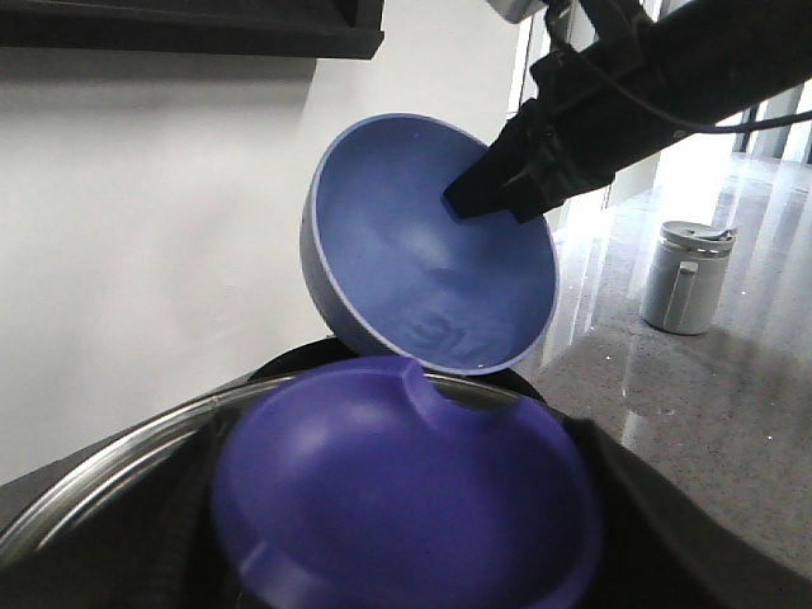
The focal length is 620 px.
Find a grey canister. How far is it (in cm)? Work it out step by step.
Position in the image: (692, 256)
Endpoints: (671, 332), (700, 224)
Span in pixels = √((700 − 671)² + (332 − 224)²) = 112 px
True span ≈ 14.1 cm
Depth = focal length × true span ÷ span in pixels = 620 × 14.1 ÷ 112 = 78.1 cm
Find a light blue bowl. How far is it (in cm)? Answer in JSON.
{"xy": [424, 284], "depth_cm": 36.9}
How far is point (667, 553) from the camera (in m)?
0.069
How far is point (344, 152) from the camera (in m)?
0.330
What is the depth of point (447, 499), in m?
0.090
